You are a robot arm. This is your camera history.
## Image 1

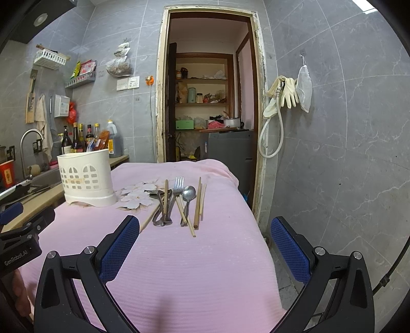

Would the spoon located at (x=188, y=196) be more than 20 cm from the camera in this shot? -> yes
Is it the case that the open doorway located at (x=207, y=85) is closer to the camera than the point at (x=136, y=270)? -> no
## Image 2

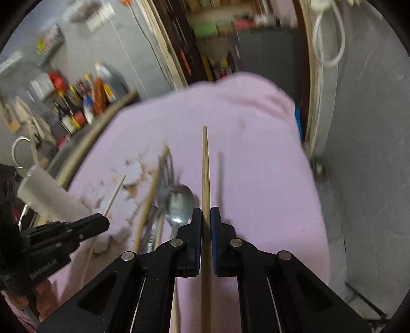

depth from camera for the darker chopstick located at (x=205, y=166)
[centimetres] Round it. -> The darker chopstick located at (x=205, y=166) lies at roughly 16 cm from the camera.
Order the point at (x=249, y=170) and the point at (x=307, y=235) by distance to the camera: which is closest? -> Of the point at (x=249, y=170) and the point at (x=307, y=235), the shallower in depth is the point at (x=307, y=235).
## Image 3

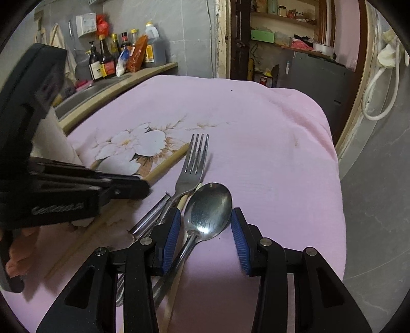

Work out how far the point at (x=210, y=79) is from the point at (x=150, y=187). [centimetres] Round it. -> The Euclidean distance from the point at (x=210, y=79) to the point at (x=150, y=187) measures 33 cm.
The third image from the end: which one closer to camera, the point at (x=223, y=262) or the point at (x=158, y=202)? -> Of the two, the point at (x=223, y=262) and the point at (x=158, y=202), the one nearest the camera is the point at (x=223, y=262).
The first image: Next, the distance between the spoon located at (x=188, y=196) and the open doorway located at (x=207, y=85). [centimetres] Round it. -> distance from the spoon located at (x=188, y=196) to the open doorway located at (x=207, y=85) is roughly 227 cm
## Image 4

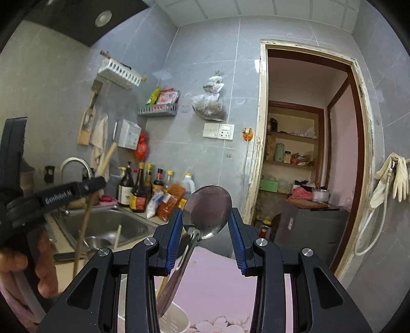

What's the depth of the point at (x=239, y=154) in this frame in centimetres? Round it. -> The point at (x=239, y=154) sits 80 cm from the camera.
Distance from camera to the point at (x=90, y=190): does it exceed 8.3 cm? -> yes
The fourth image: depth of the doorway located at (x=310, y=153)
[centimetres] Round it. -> In camera coordinates, the doorway located at (x=310, y=153) has a depth of 177 cm.
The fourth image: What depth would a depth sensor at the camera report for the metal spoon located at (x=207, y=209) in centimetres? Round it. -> The camera sees the metal spoon located at (x=207, y=209) at a depth of 12 cm.
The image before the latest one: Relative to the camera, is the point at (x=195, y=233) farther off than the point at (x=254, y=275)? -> yes
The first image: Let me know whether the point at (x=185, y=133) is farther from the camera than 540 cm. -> no
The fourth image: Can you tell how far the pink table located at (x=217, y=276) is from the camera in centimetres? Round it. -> By my estimate, the pink table located at (x=217, y=276) is 37 cm from the camera.
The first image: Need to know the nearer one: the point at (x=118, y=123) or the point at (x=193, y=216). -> Of the point at (x=193, y=216) and the point at (x=118, y=123), the one nearer the lens is the point at (x=193, y=216).
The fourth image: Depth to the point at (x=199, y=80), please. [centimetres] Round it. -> Seen from the camera, the point at (x=199, y=80) lies at a depth of 90 cm.
